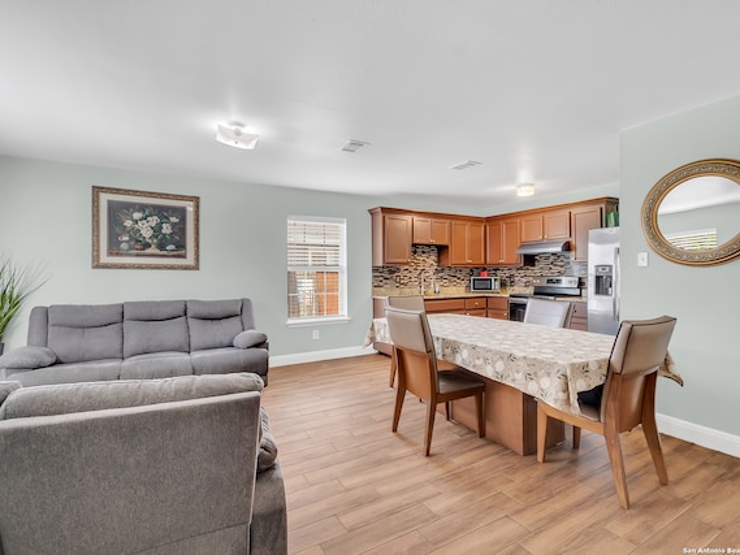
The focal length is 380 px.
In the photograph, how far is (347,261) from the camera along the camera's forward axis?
213 inches

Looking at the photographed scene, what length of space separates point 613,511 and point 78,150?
4.74 m

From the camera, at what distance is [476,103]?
2.55 m

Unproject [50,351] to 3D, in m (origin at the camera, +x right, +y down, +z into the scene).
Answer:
(-2.69, 0.62, 3.30)

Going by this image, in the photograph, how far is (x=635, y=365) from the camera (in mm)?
1853

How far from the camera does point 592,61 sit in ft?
6.71

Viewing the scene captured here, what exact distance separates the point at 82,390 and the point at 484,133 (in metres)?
3.02

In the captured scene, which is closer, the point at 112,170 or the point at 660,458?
the point at 660,458

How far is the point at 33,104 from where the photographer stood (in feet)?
8.50

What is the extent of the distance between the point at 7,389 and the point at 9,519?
1.20 ft

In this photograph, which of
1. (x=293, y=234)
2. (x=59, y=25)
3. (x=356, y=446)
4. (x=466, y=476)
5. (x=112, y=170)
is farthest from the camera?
(x=293, y=234)

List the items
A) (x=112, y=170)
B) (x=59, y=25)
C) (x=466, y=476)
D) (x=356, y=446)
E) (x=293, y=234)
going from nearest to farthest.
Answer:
1. (x=59, y=25)
2. (x=466, y=476)
3. (x=356, y=446)
4. (x=112, y=170)
5. (x=293, y=234)

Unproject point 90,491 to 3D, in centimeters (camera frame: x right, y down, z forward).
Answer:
(-78, 60, 109)

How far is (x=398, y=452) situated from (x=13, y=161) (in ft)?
14.4

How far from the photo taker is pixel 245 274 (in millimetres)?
4755

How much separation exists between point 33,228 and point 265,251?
2229 mm

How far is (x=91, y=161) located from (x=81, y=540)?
3.87 meters

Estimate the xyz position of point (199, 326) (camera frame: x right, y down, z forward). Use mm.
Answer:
(-1764, 514, 4032)

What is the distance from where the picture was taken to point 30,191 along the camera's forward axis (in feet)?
12.4

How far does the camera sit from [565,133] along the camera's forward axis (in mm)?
3074

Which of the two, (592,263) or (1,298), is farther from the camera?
(592,263)

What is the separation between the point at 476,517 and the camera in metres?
1.85
